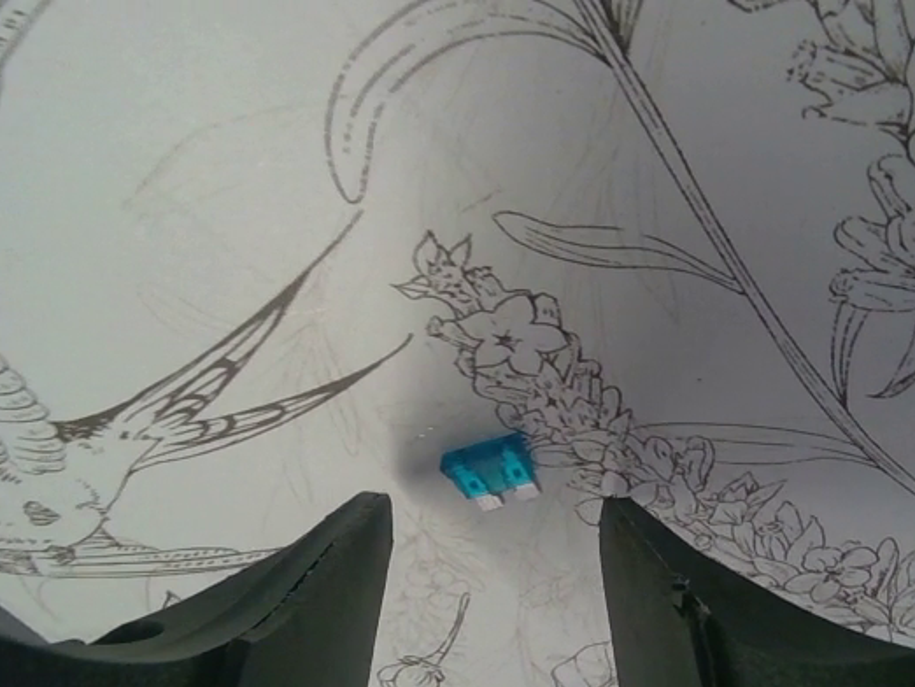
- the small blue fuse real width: 0.018 m
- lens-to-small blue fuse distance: 0.152 m
